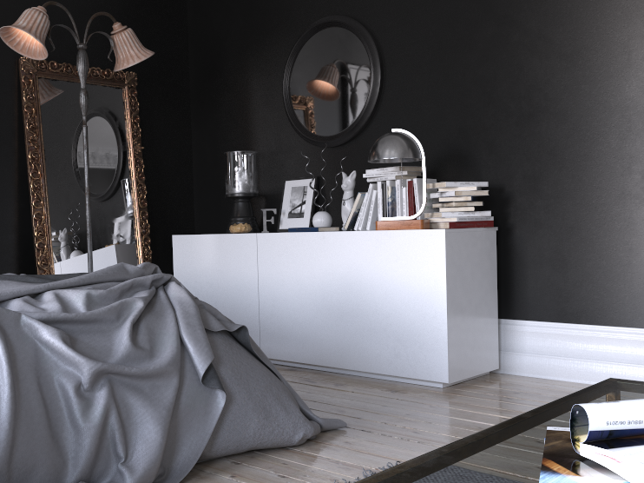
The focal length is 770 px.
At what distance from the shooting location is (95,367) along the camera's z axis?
2.63 metres

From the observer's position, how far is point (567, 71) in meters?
4.40

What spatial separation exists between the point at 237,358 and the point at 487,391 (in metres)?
1.63

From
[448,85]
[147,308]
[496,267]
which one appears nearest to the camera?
[147,308]

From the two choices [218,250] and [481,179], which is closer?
[481,179]

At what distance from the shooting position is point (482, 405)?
3.88m

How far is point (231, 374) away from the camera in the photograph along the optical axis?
10.1 ft

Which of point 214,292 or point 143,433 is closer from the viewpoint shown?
point 143,433

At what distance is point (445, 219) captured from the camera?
4458 millimetres

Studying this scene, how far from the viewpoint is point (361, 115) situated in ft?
17.4

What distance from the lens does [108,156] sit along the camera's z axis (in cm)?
588

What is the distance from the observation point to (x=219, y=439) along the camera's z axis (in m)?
2.97

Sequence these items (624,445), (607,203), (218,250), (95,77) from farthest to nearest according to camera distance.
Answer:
1. (95,77)
2. (218,250)
3. (607,203)
4. (624,445)

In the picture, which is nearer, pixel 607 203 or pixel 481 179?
pixel 607 203

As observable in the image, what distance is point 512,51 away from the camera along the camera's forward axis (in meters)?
4.62

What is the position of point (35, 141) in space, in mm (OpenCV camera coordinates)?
(-2045, -715, 5410)

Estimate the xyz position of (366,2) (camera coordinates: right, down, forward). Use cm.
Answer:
(30, -163, 531)

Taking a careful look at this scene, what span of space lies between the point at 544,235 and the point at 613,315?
0.58 meters

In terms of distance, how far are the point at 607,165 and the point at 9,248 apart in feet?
13.0

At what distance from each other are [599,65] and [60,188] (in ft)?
12.1

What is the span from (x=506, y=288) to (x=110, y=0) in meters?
3.76

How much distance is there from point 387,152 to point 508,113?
0.82 m

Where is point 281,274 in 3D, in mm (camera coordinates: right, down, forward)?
(-265, 219, 5023)
